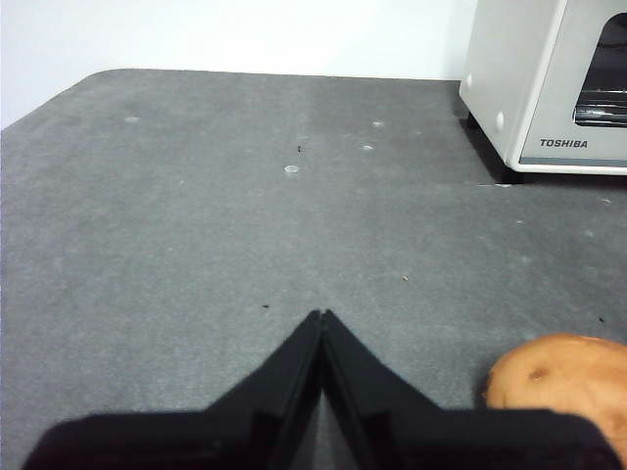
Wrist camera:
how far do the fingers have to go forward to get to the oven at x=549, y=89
approximately 0.277 meters
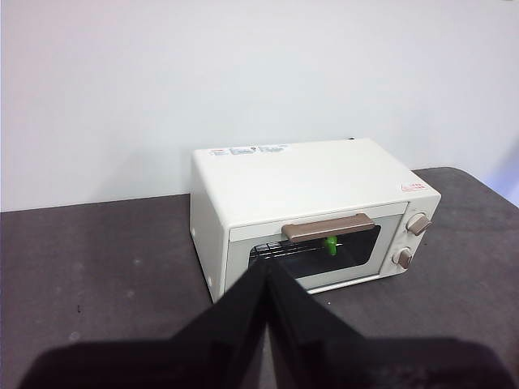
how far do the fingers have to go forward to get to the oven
approximately 0.363 meters
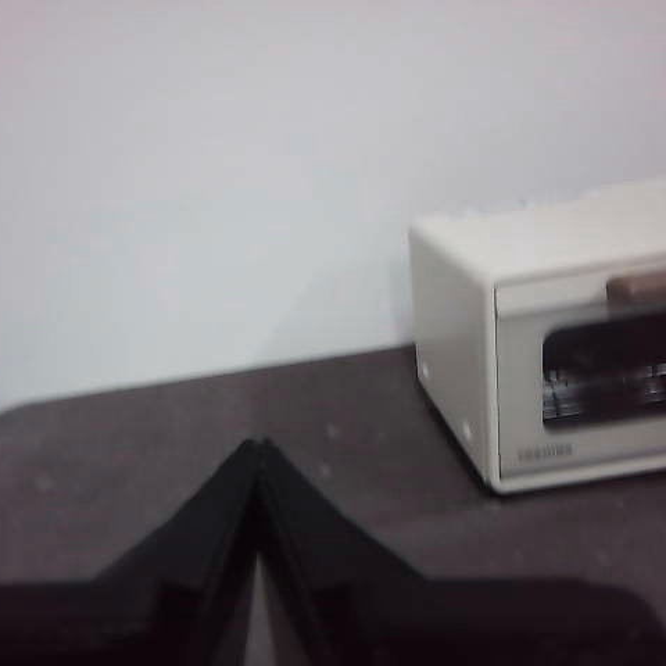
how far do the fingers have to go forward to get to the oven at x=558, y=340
approximately 0.313 meters
